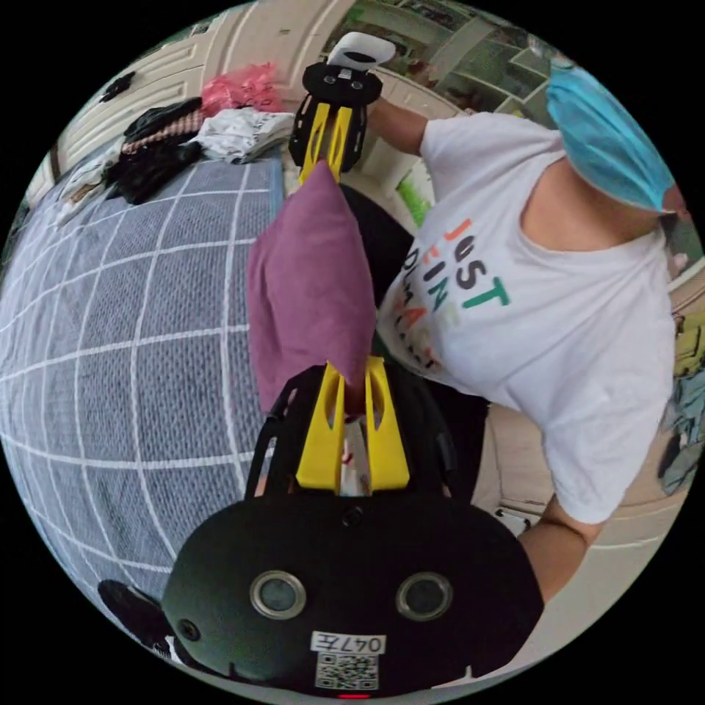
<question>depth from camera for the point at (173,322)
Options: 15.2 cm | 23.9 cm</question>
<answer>23.9 cm</answer>
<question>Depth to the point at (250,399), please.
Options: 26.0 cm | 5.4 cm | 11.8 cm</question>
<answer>26.0 cm</answer>
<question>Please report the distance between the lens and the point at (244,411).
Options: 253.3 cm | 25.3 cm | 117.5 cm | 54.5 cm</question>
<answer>25.3 cm</answer>
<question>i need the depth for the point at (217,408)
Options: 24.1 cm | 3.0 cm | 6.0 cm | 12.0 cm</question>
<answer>24.1 cm</answer>
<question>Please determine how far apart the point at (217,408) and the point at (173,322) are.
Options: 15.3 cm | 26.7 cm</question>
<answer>15.3 cm</answer>
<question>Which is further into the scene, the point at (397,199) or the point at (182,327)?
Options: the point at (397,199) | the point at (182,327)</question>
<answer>the point at (397,199)</answer>
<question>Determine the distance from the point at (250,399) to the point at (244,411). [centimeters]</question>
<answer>1.9 cm.</answer>
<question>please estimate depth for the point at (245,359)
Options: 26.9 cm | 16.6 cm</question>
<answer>26.9 cm</answer>
